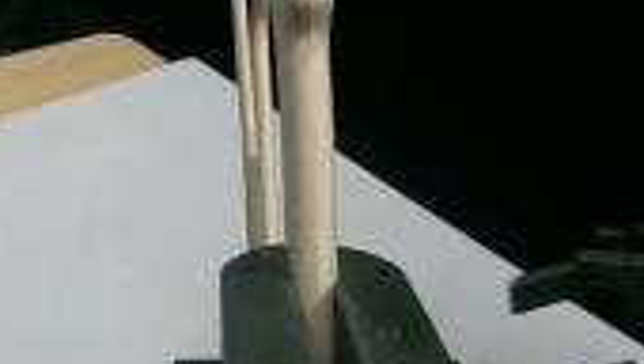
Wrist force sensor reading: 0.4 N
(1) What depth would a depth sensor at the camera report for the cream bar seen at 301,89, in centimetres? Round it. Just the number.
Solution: 10
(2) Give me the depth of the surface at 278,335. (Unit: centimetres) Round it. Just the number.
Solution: 9
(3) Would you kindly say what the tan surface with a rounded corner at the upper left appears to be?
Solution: It appears to be part of a wooden tabletop.
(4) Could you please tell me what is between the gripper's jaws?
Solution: A cream-coloured rod-like object.
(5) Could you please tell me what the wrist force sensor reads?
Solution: The wrist force sensor reads 0.4 N.
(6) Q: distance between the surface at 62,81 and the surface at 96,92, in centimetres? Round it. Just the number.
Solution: 5
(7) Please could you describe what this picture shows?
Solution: Dark gripper jaws are around a pale upright rod, with thinner pale pieces behind it, a flat white sheet or board and a tan surface beyond, and a dark background.
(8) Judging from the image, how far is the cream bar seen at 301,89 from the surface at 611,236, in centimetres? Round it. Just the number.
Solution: 42
